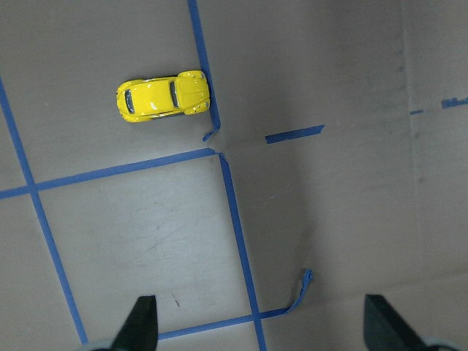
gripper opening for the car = 0.043 m
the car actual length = 0.107 m
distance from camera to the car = 0.376 m
